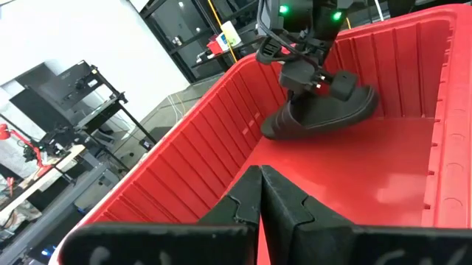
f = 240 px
[request] Does the end effector need a leftward or rightward shift to align with the bin near (214,140)?
[reply] Left
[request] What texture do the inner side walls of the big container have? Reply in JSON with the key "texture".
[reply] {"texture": "ribbed"}
[request] The black slide near (324,113), relative to the gripper: left side or right side?
[reply] Right
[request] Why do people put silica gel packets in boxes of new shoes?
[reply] To absorb moisture
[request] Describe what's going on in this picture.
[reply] A robot gripper's black fingers reach into a large red plastic container, where a dark shoe is near another robot arm with green lights. The camera is tilted, and behind the container there is a cluttered workspace with a white wall and black equipment.
